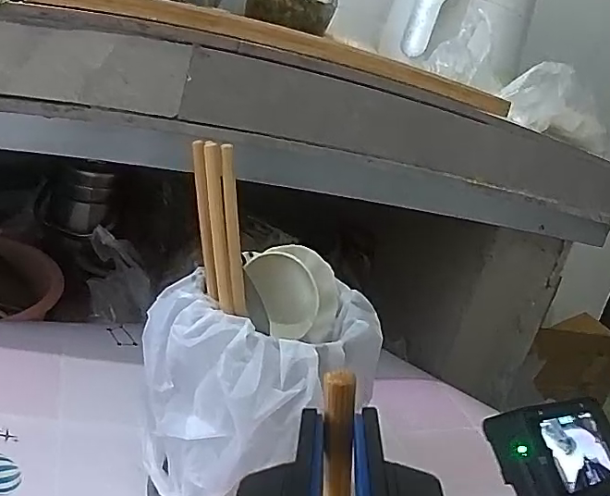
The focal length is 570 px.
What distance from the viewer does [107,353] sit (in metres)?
0.496

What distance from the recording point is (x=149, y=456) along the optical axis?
346mm

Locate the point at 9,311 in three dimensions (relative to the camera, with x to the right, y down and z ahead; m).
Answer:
(-0.334, 0.066, 0.577)

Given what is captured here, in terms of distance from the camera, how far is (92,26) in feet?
1.192

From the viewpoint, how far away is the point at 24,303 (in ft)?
1.987

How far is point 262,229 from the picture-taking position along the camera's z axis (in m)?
0.719

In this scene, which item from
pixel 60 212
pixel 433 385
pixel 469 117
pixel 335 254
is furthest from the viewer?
pixel 335 254

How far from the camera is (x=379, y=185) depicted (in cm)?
53.2

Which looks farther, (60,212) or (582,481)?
(60,212)

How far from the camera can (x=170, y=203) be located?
2.864 ft

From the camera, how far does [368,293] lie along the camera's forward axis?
0.880 m

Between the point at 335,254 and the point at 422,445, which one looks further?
the point at 335,254

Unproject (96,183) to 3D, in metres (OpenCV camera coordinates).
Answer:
(-0.322, -0.102, 0.835)

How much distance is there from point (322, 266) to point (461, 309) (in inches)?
13.85

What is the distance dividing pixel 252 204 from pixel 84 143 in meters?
0.553

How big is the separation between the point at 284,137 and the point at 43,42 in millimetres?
199

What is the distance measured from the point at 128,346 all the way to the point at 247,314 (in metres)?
0.255

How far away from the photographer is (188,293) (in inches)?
12.14

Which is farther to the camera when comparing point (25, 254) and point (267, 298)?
point (25, 254)

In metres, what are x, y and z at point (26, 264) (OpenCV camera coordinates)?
(-0.368, 0.016, 0.686)

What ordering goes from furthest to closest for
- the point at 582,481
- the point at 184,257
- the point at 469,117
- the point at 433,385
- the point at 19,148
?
1. the point at 184,257
2. the point at 433,385
3. the point at 469,117
4. the point at 19,148
5. the point at 582,481

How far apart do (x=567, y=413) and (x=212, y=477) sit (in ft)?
0.677

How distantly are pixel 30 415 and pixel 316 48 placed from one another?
368mm
